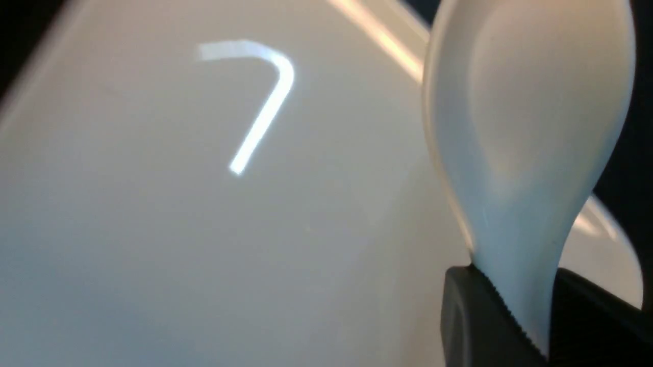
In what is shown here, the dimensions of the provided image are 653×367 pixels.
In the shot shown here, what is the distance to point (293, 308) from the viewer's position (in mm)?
201

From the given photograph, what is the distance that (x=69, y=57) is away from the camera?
0.20 meters

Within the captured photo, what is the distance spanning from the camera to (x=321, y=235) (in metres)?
0.20

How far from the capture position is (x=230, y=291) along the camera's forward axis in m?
0.20

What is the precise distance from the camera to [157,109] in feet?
0.66

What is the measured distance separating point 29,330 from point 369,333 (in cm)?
14.4

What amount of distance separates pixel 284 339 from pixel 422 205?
8.4 cm

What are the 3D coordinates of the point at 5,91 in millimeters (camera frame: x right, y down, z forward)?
(-138, -42, 197)

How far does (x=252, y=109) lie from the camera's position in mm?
201

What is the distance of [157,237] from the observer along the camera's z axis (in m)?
0.20

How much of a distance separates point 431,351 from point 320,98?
0.397 feet

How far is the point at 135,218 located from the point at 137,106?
0.160ft

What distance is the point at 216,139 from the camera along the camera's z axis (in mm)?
199

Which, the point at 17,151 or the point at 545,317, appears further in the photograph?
the point at 17,151

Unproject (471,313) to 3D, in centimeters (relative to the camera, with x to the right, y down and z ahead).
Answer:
(2.9, 2.6, 9.5)

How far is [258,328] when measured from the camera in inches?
7.89

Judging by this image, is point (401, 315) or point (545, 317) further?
point (401, 315)

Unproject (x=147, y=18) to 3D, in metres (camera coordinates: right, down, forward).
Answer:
(-0.080, -0.075, 0.203)

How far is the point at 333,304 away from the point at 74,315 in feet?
0.36

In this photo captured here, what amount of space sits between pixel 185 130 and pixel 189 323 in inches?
3.28

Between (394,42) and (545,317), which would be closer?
(545,317)
